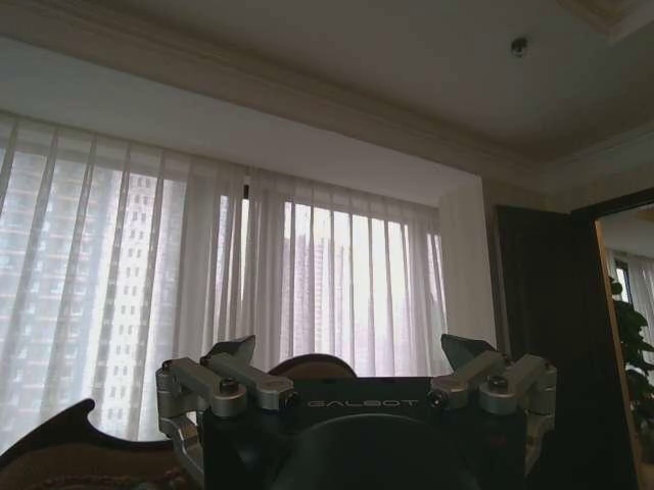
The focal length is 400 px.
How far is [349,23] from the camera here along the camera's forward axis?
171.4 cm

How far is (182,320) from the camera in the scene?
7.913 ft

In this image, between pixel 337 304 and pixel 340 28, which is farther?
pixel 337 304

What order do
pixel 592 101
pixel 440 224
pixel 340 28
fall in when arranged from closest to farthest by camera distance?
pixel 340 28 → pixel 592 101 → pixel 440 224

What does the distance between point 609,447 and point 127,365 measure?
2842mm

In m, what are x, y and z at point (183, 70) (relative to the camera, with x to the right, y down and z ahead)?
(-0.666, -0.807, 1.800)

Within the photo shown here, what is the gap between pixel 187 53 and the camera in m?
1.804

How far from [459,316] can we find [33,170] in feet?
8.859

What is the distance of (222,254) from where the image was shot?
8.609ft

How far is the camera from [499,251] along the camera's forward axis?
8.083ft

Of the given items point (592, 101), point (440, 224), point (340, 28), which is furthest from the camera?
point (440, 224)

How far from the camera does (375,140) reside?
2.272 metres

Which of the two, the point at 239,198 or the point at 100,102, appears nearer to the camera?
the point at 100,102

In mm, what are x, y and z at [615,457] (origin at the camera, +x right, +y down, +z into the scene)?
(1687, 1236, 2389)

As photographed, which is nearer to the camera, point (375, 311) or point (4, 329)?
point (4, 329)

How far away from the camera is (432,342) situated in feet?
10.939

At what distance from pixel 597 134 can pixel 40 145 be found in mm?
3341

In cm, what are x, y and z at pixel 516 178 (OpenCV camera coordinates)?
(131.2, -51.2, 285.4)

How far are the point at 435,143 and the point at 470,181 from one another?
0.417m

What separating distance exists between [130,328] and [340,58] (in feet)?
6.010

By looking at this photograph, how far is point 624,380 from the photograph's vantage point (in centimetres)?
254.6

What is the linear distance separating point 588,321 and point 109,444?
271.1cm

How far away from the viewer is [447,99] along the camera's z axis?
225.2cm
